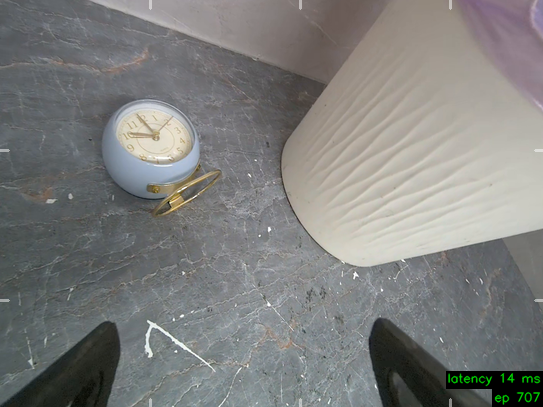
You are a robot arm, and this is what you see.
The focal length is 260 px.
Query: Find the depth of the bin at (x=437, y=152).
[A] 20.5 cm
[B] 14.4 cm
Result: A
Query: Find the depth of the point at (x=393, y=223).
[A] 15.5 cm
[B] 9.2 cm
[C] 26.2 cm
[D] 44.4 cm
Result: C
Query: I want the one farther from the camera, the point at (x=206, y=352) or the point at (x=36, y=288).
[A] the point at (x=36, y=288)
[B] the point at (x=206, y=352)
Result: B
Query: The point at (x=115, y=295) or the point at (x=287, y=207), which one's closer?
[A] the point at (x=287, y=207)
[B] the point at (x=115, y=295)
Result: B
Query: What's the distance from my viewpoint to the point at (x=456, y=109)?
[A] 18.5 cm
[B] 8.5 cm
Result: A
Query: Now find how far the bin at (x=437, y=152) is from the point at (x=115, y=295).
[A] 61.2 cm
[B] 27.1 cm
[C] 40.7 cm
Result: B
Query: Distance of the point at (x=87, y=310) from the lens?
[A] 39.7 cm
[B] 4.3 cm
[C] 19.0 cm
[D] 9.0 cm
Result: C
